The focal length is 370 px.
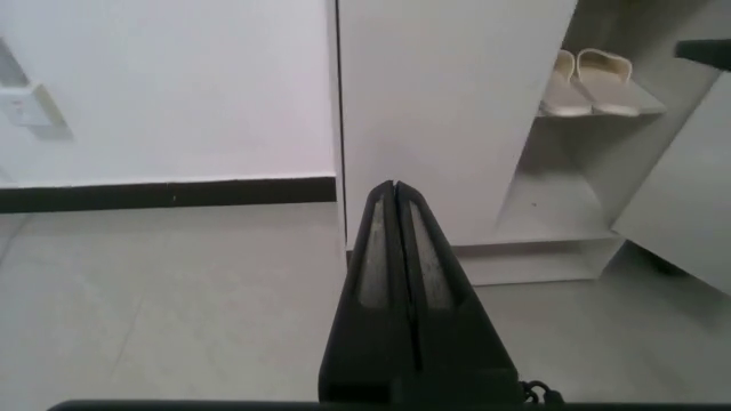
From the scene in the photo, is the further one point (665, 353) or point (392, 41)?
point (665, 353)

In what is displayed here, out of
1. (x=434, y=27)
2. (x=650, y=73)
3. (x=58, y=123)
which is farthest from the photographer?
(x=58, y=123)

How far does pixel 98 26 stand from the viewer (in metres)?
0.644

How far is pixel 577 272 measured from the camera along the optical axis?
79.2 cm

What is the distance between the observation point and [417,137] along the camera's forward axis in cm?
50.5

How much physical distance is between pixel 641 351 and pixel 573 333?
12.1 centimetres

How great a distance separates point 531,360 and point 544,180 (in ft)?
1.178

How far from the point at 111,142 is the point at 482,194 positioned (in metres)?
0.760

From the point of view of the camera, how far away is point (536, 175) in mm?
785

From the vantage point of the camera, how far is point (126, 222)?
34.17 inches

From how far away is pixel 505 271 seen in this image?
0.786 meters

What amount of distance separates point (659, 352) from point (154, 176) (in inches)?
43.57

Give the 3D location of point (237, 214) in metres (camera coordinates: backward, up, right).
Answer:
(-0.891, -0.004, -0.297)

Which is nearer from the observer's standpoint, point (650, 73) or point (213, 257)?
point (650, 73)

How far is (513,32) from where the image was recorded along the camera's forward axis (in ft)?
1.387

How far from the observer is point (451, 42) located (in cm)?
42.3

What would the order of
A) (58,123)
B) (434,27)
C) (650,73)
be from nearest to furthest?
(434,27) < (650,73) < (58,123)

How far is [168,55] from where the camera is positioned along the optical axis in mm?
682

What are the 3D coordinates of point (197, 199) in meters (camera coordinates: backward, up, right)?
(-0.884, 0.032, -0.391)

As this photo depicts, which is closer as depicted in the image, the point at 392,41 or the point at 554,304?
the point at 392,41

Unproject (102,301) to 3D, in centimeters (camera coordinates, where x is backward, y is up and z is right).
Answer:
(-73.5, -17.8, -51.4)

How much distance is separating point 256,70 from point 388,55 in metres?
0.379

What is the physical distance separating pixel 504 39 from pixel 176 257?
0.746 m
